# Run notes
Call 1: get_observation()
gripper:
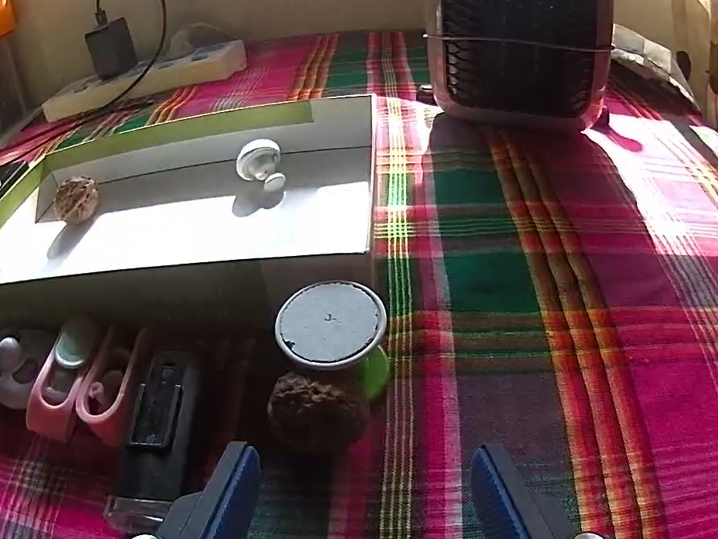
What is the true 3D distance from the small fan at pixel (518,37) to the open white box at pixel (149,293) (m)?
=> 0.243 m.
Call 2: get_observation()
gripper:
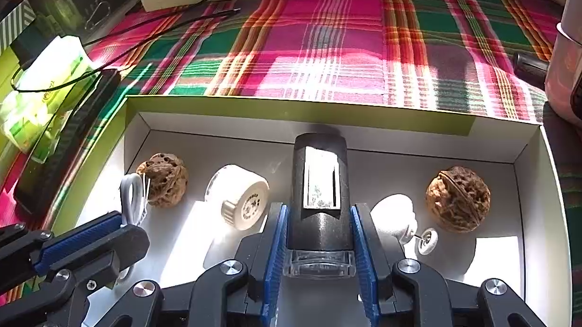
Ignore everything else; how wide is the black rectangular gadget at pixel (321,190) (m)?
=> 0.024 m.
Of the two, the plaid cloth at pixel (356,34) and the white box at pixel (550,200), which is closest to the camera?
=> The white box.
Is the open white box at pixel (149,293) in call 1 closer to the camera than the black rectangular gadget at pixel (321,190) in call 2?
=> Nope.
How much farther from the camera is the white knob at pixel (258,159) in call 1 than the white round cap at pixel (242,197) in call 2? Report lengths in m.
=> 0.125 m.
